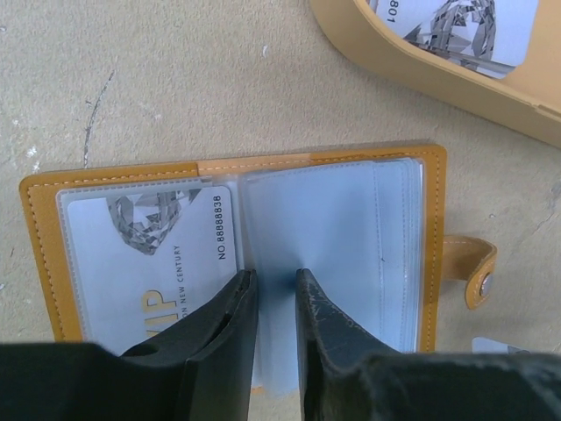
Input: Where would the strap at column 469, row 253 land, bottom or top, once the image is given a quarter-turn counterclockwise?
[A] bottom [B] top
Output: B
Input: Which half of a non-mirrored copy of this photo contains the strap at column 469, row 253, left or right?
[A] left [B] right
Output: B
